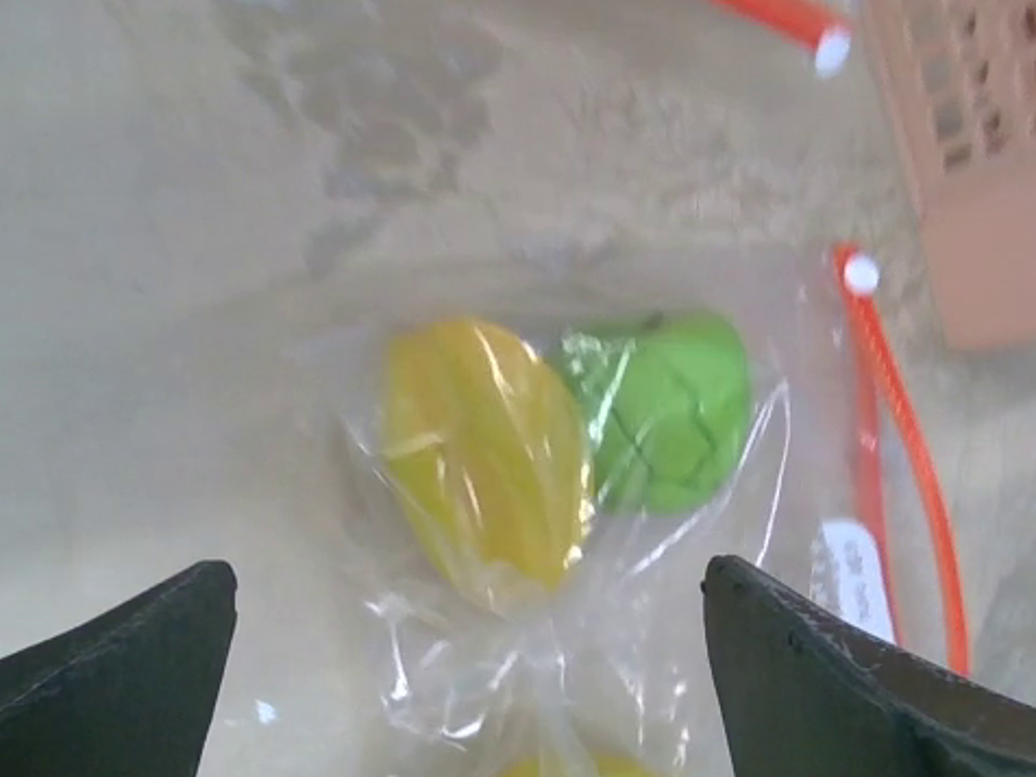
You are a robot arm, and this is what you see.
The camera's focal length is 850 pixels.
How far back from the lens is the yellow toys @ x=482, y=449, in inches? 9.5 inches
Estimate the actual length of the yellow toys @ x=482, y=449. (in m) 0.087 metres
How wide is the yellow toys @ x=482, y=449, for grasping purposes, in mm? 60 millimetres
